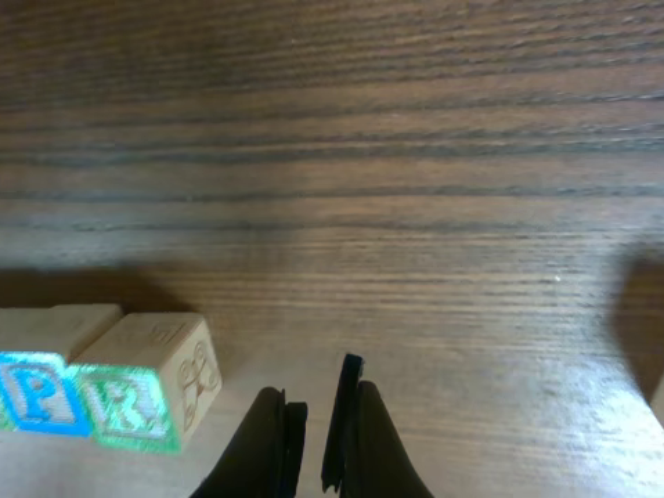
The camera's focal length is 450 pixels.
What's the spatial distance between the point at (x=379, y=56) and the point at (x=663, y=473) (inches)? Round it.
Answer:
5in
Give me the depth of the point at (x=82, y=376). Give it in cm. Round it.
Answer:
12cm
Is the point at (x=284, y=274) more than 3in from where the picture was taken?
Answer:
Yes
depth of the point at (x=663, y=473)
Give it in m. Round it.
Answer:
0.13m
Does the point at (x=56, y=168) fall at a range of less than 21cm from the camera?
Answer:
Yes
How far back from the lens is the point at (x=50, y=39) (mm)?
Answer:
117mm
